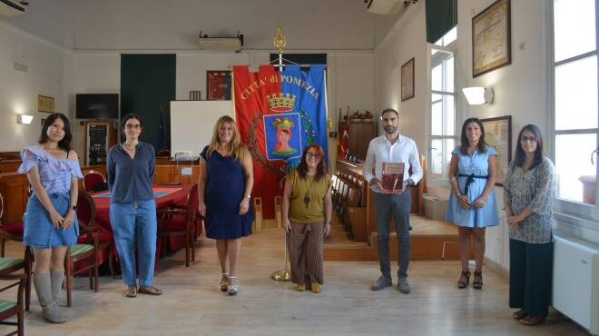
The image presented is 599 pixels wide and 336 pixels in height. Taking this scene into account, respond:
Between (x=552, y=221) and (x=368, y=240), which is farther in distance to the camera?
(x=368, y=240)

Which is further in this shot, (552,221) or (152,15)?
(152,15)

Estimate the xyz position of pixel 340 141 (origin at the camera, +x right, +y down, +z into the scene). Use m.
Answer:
(0.96, -0.62, 9.85)

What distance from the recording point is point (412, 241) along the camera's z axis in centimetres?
462

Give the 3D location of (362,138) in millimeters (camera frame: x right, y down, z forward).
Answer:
(1434, -671, 9680)

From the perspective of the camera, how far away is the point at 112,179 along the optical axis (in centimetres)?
335

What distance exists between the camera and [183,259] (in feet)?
15.5

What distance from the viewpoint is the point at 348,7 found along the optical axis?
33.8ft

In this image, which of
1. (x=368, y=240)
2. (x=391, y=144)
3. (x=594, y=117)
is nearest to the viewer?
(x=594, y=117)

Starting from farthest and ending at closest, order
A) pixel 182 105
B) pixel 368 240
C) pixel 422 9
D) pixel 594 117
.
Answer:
pixel 182 105
pixel 422 9
pixel 368 240
pixel 594 117

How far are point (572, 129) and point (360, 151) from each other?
6.47 metres

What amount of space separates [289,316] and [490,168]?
6.65ft

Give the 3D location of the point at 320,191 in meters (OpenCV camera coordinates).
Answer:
(0.18, 0.19, 3.53)

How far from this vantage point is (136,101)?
10320 mm

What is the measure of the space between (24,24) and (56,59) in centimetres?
131

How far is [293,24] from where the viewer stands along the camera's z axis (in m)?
10.3

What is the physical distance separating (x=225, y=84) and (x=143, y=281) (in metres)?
7.46

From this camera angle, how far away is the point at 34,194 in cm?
279

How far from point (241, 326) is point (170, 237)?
89.8 inches

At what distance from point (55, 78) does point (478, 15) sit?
919 cm

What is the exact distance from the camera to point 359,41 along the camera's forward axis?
407 inches

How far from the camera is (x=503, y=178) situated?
13.3 ft

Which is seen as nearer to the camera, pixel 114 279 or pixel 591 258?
pixel 591 258
